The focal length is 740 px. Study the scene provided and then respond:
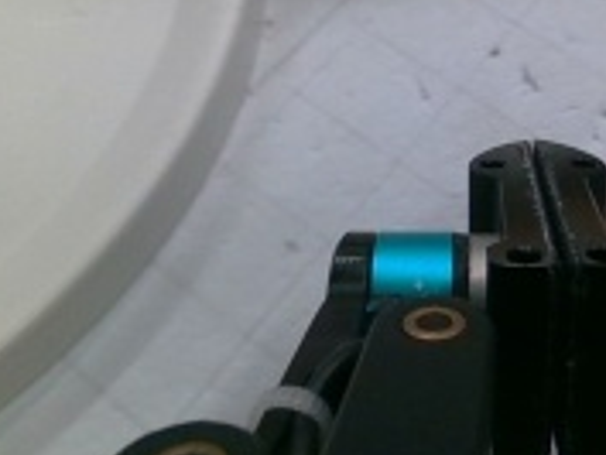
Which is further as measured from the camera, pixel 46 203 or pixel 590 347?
pixel 46 203

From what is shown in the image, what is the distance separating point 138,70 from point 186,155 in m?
0.018

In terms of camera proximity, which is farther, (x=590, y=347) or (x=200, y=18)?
(x=200, y=18)

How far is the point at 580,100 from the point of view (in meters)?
0.133

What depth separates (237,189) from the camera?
133 mm

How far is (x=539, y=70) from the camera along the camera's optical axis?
0.136 meters

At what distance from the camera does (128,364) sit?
0.123 m

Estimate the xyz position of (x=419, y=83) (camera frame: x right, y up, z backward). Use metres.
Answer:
(0.022, 0.027, -0.138)

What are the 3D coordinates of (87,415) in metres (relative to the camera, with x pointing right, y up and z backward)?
(-0.031, -0.028, -0.121)

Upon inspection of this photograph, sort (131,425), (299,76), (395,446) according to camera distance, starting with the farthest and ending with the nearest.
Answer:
(299,76)
(131,425)
(395,446)

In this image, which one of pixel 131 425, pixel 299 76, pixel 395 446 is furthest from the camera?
pixel 299 76

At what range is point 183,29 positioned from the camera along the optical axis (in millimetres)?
136

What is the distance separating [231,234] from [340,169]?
0.022 meters

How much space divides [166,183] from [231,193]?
0.012 metres

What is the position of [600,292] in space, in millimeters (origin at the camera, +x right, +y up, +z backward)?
(28, -6, -68)

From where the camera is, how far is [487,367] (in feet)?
0.195

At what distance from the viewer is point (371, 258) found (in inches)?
3.07

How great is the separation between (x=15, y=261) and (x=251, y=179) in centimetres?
3.8

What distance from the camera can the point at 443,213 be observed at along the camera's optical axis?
12.7cm

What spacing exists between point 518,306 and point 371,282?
0.60 inches

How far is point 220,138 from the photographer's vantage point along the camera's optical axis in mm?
135

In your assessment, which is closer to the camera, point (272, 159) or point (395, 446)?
point (395, 446)
